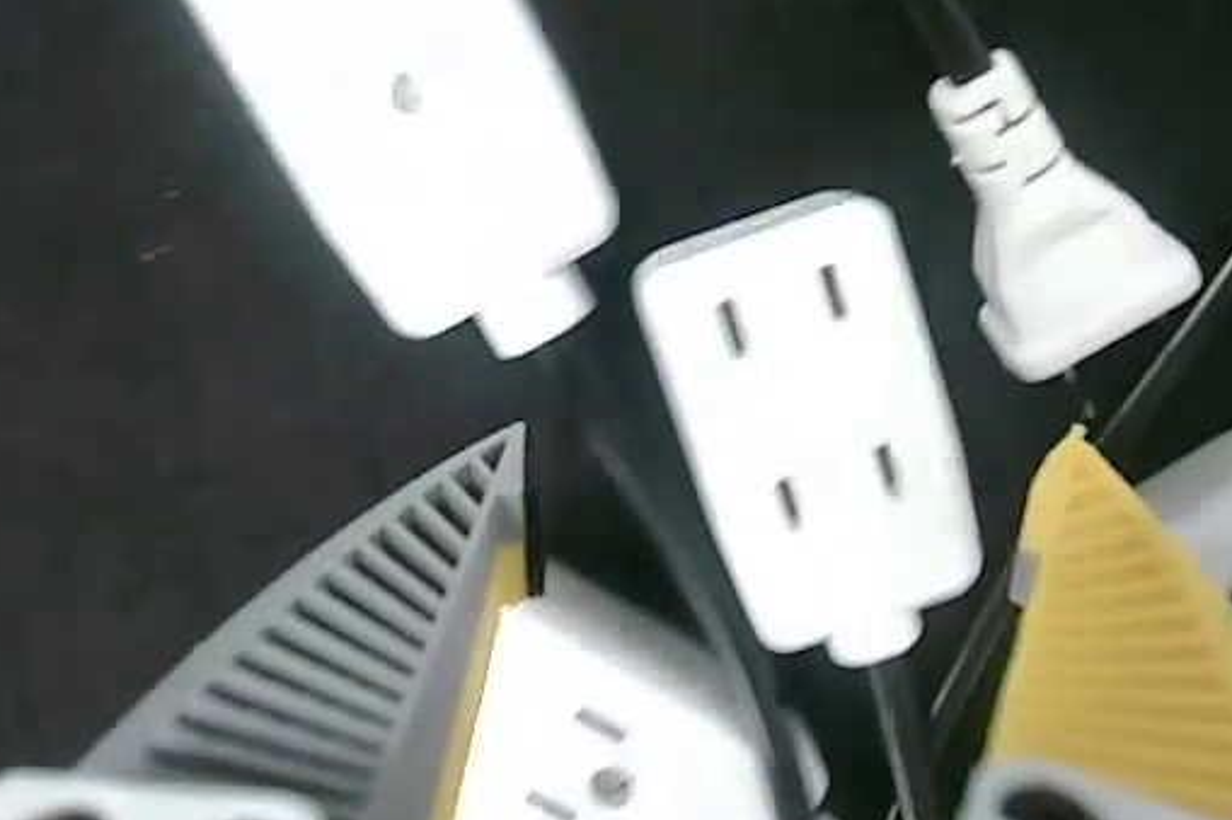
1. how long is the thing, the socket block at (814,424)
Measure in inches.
2.0
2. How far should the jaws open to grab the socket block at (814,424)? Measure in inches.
1.1
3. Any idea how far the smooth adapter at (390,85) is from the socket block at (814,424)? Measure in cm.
5.5
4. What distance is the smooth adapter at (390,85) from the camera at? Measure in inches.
4.2
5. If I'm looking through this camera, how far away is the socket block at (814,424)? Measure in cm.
11.4
